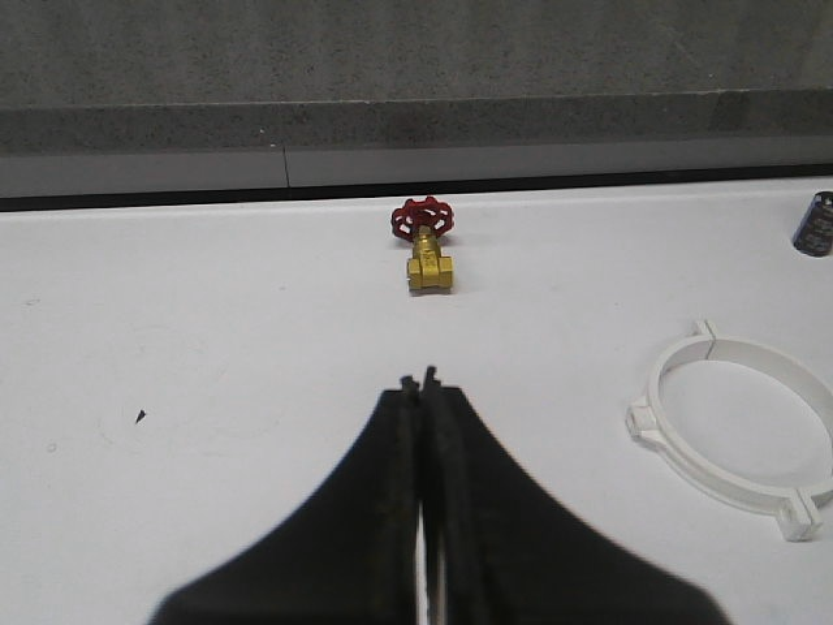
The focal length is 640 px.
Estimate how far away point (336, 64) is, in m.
0.57
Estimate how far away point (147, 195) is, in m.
0.58
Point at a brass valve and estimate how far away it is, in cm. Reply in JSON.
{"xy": [430, 267], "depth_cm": 48.4}
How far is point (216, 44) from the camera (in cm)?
60.2
